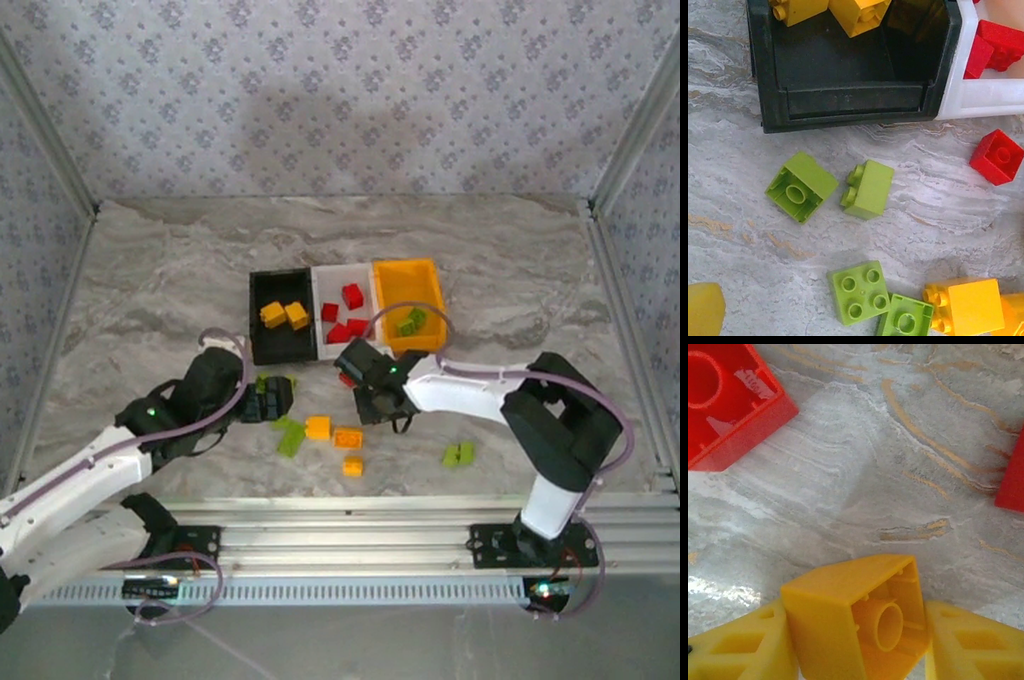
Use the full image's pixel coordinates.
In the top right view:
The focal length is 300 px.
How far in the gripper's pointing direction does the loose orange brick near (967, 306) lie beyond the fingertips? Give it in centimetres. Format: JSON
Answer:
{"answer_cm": 7.2}
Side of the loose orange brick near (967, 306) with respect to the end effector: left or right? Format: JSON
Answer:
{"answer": "right"}
